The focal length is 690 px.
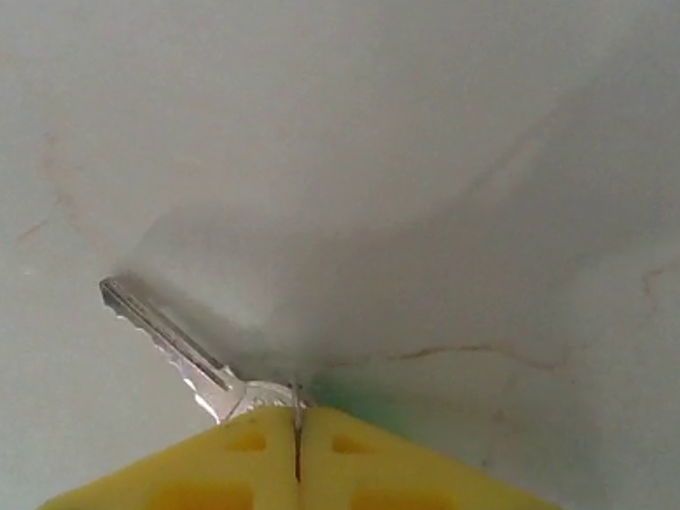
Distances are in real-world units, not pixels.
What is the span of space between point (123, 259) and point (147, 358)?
17mm

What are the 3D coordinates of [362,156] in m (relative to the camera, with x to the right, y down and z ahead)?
(0.003, -0.013, 0.092)

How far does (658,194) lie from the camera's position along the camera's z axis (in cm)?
8.8

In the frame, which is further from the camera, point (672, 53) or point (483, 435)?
point (483, 435)

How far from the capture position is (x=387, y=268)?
97 millimetres

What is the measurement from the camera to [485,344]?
3.88 inches

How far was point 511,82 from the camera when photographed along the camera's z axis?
0.283 feet

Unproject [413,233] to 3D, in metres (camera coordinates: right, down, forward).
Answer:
(0.010, -0.003, 0.095)

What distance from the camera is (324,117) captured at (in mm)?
91

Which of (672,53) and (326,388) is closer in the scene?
(672,53)

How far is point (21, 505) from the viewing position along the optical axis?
12.4cm

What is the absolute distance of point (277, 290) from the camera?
101mm

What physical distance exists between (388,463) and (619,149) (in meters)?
0.047

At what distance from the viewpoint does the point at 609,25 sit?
0.270ft

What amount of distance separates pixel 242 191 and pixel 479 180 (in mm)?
33

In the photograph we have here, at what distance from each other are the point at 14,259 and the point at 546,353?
82 millimetres

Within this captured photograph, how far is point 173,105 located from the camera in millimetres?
94

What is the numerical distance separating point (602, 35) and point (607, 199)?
0.067ft

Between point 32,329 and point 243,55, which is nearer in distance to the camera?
point 243,55

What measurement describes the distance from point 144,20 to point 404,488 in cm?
6.8

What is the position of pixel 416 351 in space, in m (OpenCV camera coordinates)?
(0.011, 0.014, 0.101)
